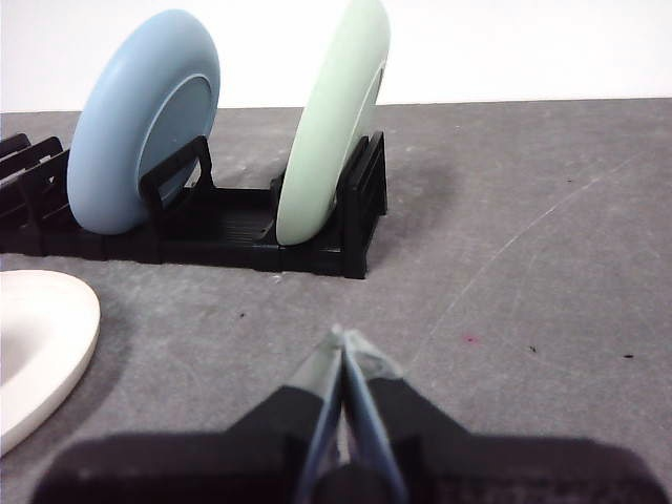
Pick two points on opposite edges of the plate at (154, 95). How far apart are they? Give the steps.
Physical span ≈ 18.0 cm
Edge pixels: (73, 212), (207, 32)
Apparent span = √((207 - 73)² + (212 - 32)²) = 224 px
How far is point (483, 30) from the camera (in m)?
0.68
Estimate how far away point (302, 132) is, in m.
0.28
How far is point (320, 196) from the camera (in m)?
0.32
